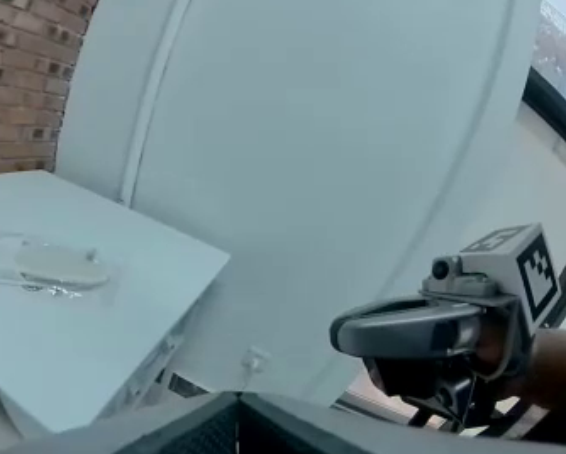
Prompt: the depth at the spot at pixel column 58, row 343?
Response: Estimated at 0.215 metres.

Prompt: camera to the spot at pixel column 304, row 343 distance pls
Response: Looks like 0.786 metres.

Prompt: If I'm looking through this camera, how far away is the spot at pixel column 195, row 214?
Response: The depth is 0.758 metres.

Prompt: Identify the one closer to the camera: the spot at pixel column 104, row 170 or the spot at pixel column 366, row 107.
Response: The spot at pixel column 366, row 107 is the nearer one.

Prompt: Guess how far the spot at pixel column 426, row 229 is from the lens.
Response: Approximately 0.683 metres.

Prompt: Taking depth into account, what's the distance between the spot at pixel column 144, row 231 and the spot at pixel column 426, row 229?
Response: It's about 0.759 metres.

